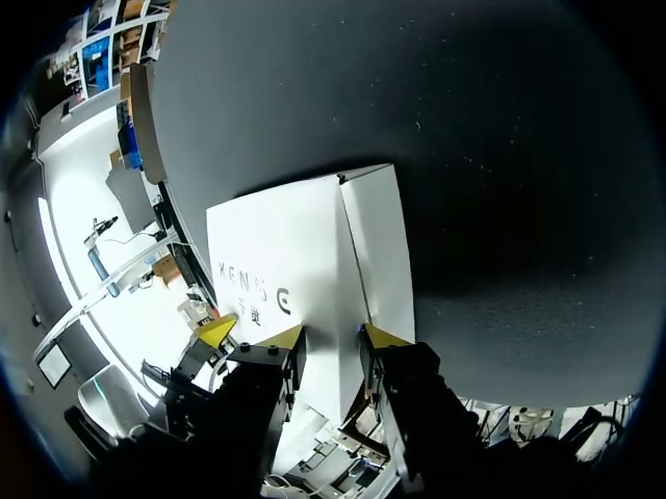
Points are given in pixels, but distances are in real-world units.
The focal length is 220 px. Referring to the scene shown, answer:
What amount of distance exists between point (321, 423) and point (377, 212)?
5446 mm

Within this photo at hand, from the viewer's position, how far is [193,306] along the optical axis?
260.2 centimetres

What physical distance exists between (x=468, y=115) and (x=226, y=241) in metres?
0.19

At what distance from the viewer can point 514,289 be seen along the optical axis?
0.09 meters

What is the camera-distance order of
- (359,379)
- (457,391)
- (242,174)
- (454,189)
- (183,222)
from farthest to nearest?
(183,222) > (242,174) > (457,391) > (359,379) > (454,189)

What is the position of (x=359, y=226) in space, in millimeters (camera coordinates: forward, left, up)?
(91, -10, 10)

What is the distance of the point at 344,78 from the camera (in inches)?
3.51

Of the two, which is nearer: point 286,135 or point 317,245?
point 317,245

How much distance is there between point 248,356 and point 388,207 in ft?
0.29

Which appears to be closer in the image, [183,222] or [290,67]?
[290,67]

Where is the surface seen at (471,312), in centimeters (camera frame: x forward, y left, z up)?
(10.9, -8.1, -3.7)

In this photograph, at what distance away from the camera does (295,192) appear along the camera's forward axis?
9.9 centimetres

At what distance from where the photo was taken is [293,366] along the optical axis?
8.3cm

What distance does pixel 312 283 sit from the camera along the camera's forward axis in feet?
0.34

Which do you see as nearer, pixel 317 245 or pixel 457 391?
pixel 317 245

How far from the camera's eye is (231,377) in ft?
0.20

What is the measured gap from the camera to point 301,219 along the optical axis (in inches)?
3.93

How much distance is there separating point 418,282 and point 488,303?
0.04 meters

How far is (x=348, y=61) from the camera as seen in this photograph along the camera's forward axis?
82mm

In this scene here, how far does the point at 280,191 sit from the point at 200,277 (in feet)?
4.30

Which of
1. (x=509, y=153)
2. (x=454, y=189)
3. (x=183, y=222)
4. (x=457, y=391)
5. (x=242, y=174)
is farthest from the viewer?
(x=183, y=222)

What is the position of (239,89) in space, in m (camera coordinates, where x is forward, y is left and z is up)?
(0.139, 0.083, 0.139)

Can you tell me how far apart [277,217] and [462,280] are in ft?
0.35
